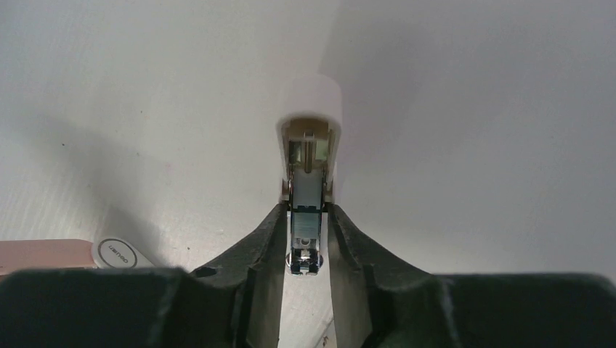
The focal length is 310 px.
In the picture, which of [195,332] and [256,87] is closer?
[195,332]

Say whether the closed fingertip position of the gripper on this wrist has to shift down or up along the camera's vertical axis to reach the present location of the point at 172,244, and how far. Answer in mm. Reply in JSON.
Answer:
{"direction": "down", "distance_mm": 22}

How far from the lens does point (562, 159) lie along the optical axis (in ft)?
0.55

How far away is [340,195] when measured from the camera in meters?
0.17

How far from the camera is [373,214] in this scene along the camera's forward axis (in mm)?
171

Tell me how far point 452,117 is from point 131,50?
0.17 meters

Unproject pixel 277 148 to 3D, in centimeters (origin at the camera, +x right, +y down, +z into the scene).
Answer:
(-1.7, -1.3, 16.5)

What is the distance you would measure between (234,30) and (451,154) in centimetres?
12.9

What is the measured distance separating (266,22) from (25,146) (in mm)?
143

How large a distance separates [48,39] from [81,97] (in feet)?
0.10

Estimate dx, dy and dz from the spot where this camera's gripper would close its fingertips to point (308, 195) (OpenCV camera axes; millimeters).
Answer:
(1, -8, -9)

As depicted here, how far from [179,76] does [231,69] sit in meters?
0.03

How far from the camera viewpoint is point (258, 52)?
15.7 cm

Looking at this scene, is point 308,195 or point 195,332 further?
point 308,195

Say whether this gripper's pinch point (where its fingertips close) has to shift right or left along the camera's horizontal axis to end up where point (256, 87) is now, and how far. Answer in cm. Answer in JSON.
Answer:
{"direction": "left", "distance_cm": 2.6}

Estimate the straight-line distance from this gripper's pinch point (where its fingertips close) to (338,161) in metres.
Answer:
0.03

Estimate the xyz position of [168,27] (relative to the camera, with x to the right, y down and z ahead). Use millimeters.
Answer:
(-71, -73, 154)

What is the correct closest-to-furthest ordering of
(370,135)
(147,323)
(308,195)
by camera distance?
1. (147,323)
2. (308,195)
3. (370,135)

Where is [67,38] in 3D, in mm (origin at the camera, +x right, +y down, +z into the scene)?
(-121, -68, 154)

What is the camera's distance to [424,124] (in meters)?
0.16

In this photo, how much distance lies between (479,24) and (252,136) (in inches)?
5.07

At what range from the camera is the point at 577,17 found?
0.512 feet

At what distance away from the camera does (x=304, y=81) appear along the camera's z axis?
0.16 meters

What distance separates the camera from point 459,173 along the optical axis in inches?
6.63

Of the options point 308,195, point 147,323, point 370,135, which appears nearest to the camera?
point 147,323

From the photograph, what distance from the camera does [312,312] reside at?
18.1cm

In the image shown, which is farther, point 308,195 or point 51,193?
point 51,193
